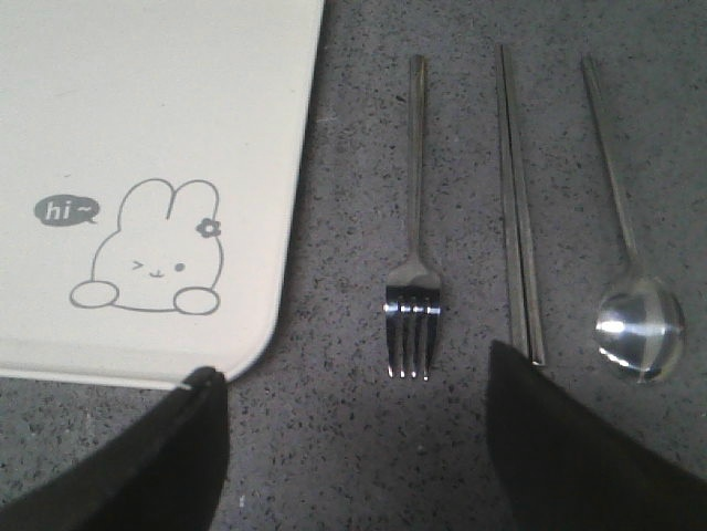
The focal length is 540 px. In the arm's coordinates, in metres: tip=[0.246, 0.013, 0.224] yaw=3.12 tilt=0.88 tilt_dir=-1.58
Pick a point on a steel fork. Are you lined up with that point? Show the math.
Steel fork: at (411, 306)
Where the gripper would land, going straight down: (369, 476)
Gap right in the image ≈ 0.021 m
Gap up in the image ≈ 0.068 m
Image right, in the arm's axes = (cos(yaw), sin(yaw)) = (cos(3.12), sin(3.12)) = (-1.000, 0.022)
Image up, in the arm's axes = (-sin(yaw), cos(yaw)) = (-0.022, -1.000)
Move = gap right × image right + gap up × image up = 0.021 × (-1.000, 0.022) + 0.068 × (-0.022, -1.000) = (-0.022, -0.068) m
Target = tip + move = (0.246, 0.013) + (-0.022, -0.068) = (0.224, -0.055) m
Length of the move = √((-0.022)² + (-0.068)²) = 0.071 m
Lined up (within 0.02 m)? 0.071 ≥ 0.02, so no
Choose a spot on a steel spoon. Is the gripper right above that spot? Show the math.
Steel spoon: at (639, 318)
Where the gripper would land, going straight down: (369, 476)
Gap right in the image ≈ 0.119 m
Gap up in the image ≈ 0.063 m
Image right, in the arm's axes = (cos(yaw), sin(yaw)) = (cos(3.12), sin(3.12)) = (-1.000, 0.022)
Image up, in the arm's axes = (-sin(yaw), cos(yaw)) = (-0.022, -1.000)
Move = gap right × image right + gap up × image up = 0.119 × (-1.000, 0.022) + 0.063 × (-0.022, -1.000) = (-0.120, -0.060) m
Target = tip + move = (0.246, 0.013) + (-0.120, -0.060) = (0.126, -0.047) m
Length of the move = √((-0.120)² + (-0.060)²) = 0.134 m
Lined up (within 0.02 m)? 0.134 ≥ 0.02, so no
